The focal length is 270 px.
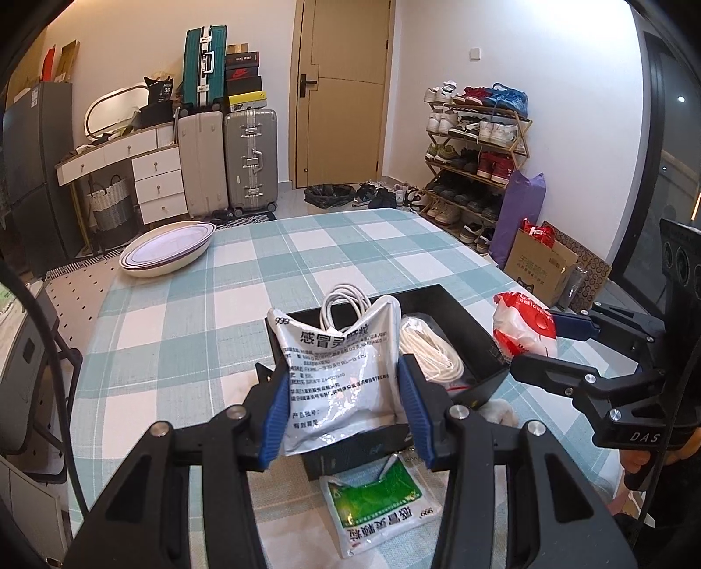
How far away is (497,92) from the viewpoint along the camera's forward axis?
1.008 meters

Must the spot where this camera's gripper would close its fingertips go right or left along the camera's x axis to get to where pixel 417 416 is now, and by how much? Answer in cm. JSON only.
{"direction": "right", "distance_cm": 2.4}

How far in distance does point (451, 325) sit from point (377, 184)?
88.43 inches

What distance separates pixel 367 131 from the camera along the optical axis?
2231 millimetres

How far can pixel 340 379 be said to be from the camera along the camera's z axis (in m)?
0.116

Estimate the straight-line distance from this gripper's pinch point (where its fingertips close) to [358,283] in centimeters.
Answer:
26.5

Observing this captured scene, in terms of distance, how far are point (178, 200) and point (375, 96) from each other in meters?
1.934

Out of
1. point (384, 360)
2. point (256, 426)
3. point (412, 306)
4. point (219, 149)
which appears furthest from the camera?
point (219, 149)

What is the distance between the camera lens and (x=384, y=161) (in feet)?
8.183

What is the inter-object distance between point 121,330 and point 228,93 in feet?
5.760

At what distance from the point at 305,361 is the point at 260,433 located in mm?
47

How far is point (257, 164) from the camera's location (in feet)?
5.089

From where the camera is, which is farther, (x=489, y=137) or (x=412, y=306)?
(x=489, y=137)

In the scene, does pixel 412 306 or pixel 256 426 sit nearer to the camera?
pixel 256 426

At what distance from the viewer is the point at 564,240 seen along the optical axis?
1083 millimetres

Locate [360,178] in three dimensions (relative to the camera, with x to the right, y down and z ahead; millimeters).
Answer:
(114, -1115, 2515)

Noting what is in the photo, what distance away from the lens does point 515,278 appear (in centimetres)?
118.8

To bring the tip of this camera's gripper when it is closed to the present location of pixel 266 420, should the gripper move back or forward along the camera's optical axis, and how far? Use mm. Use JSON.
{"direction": "back", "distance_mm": 55}

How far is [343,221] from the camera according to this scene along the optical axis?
0.576m

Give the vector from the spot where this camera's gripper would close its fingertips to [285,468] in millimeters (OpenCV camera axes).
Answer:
(-50, 107, 46)

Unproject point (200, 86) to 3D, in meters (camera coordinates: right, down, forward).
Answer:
(-0.919, -1.270, 1.107)

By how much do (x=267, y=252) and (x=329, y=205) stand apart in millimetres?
811

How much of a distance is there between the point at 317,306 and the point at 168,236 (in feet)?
1.200

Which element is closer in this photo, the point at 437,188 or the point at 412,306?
the point at 412,306

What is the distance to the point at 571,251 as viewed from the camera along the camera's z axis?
0.960m

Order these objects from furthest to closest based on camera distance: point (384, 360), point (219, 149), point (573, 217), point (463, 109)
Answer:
point (219, 149) > point (463, 109) > point (573, 217) > point (384, 360)

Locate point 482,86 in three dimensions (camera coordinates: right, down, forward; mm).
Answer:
(887, -1365, 1234)
